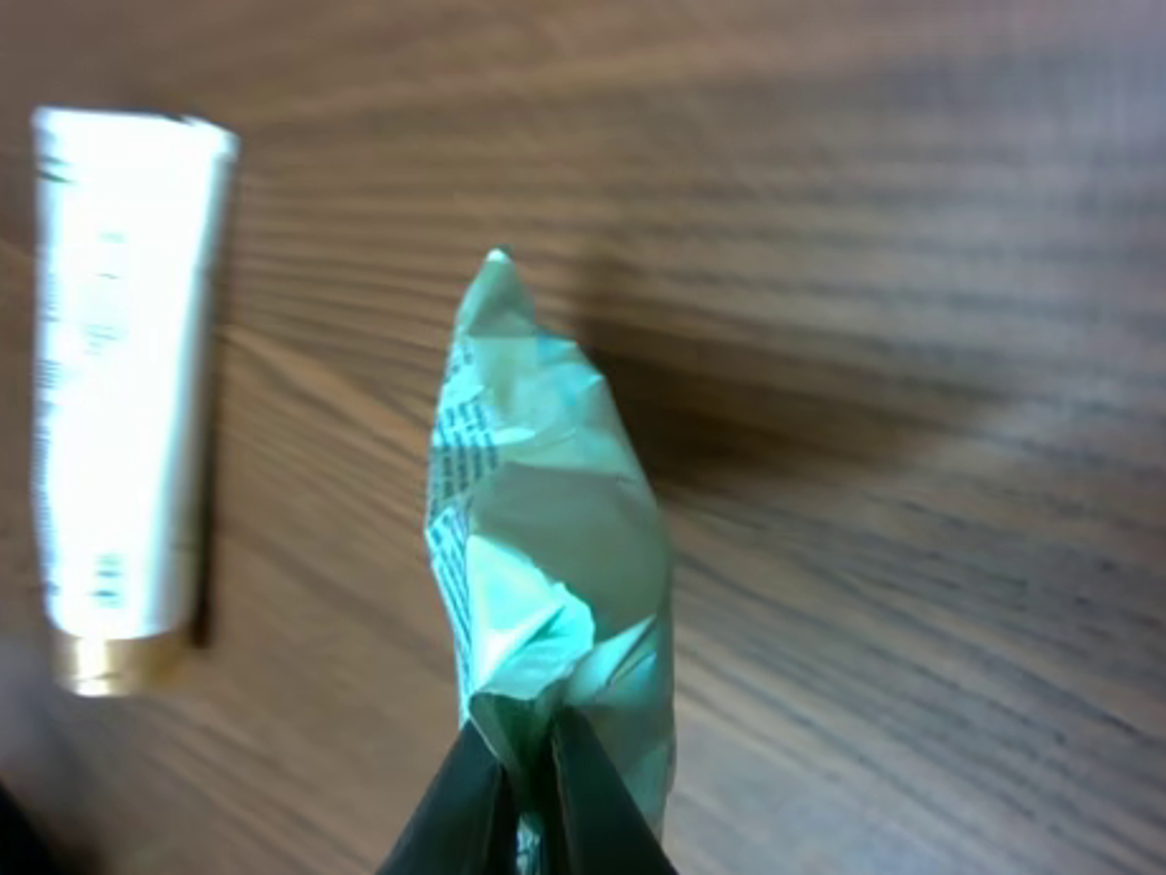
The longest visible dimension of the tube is 8.3 inches.
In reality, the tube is 2.4 inches wide.
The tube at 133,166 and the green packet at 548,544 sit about 10.2 inches from each other.
